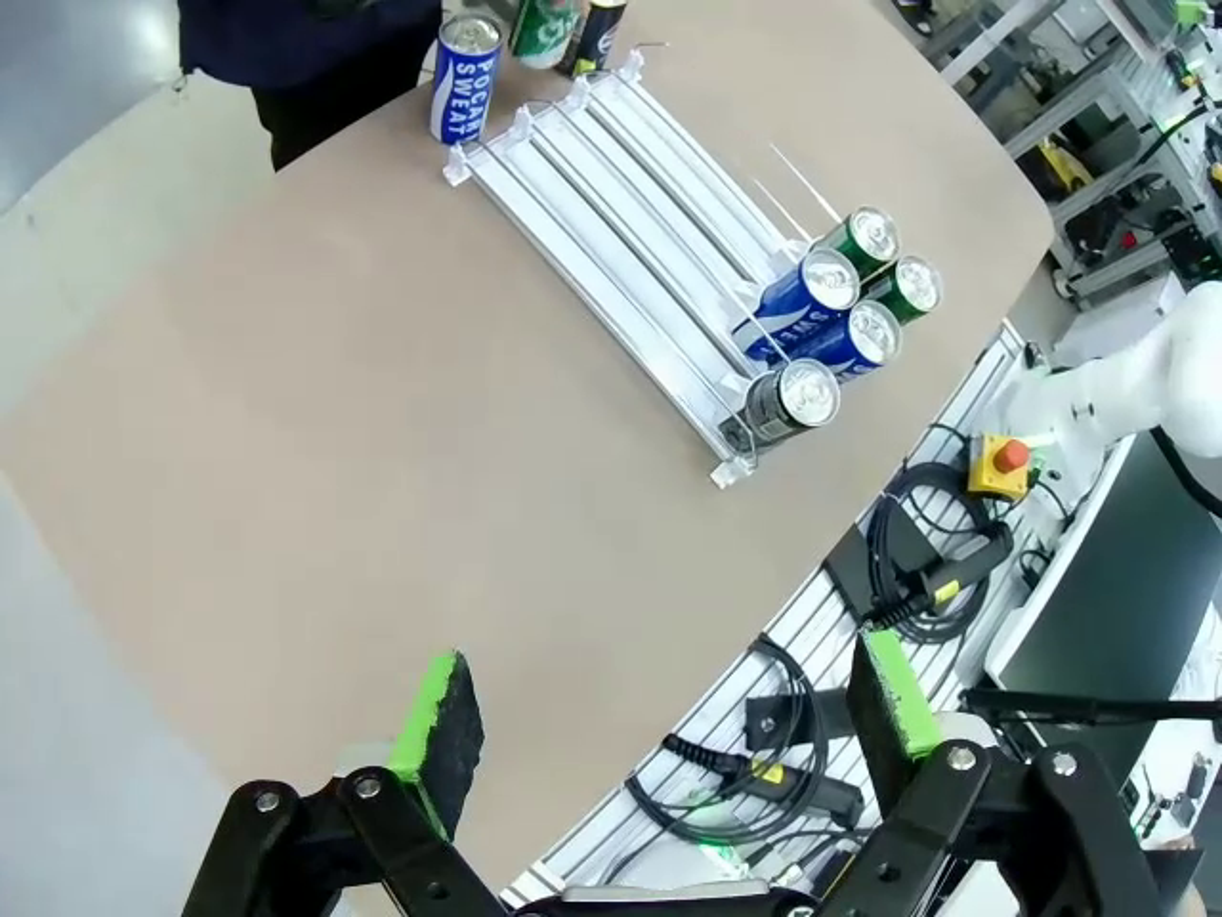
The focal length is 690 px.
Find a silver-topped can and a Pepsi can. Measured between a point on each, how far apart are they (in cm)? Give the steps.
Silver-topped can: at (905, 287), depth: about 52.0 cm
Pepsi can: at (812, 297), depth: about 49.4 cm
Gap in the image plane: about 9.3 cm
Depth gap = 52.0 - 49.4 = 2.6 cm
Distance = sqrt(gap in the image plane^2 + depth gap^2) = sqrt(9.3^2 + 2.6^2) = 9.7 cm
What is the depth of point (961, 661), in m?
0.813
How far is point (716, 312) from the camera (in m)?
0.619
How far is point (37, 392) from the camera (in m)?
0.449
